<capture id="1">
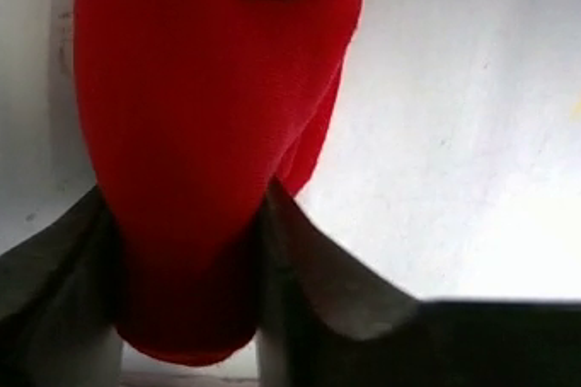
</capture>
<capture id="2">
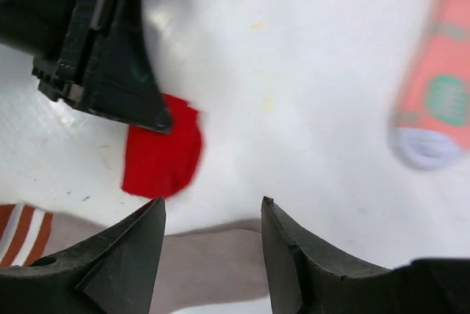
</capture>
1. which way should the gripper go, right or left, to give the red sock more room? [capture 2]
right
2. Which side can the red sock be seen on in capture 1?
left
